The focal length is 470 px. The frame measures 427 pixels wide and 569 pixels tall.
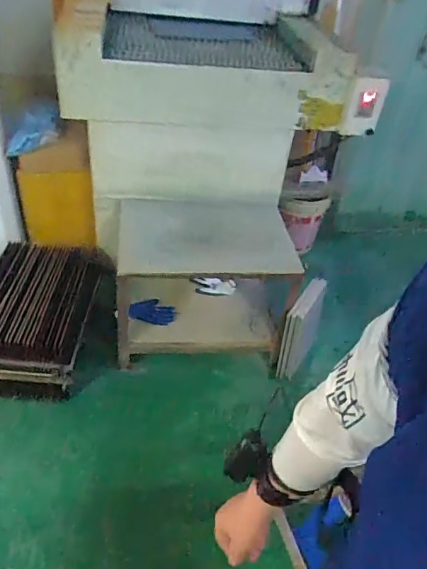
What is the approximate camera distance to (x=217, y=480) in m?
1.686

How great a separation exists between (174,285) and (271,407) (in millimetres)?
608

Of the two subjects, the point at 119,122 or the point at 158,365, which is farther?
the point at 158,365

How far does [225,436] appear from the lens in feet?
5.897

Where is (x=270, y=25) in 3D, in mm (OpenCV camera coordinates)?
(283, -1289, 2339)

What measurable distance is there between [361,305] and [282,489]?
142.0 cm

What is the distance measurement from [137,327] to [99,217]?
0.463 m

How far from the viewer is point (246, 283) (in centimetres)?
187.6

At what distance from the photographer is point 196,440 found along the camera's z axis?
5.902ft

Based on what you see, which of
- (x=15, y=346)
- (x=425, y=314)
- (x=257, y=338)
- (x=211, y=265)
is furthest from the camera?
(x=211, y=265)

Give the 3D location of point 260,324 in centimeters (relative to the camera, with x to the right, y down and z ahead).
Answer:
(17.9, 15.2, 179.3)

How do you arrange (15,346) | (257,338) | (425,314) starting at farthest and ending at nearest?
(257,338) → (15,346) → (425,314)

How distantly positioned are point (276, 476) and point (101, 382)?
1.340m

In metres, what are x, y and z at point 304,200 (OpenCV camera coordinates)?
(0.444, -0.409, 2.278)

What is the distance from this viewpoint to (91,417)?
1.787m

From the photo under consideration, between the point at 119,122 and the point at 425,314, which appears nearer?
the point at 425,314

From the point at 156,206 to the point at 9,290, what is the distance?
2.038ft

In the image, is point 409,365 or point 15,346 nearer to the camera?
point 409,365

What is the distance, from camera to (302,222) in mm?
2069

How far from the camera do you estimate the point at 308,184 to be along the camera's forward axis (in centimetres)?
217.9

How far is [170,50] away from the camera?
2.048m

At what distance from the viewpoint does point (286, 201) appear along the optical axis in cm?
218.0

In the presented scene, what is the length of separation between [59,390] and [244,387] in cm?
68.8
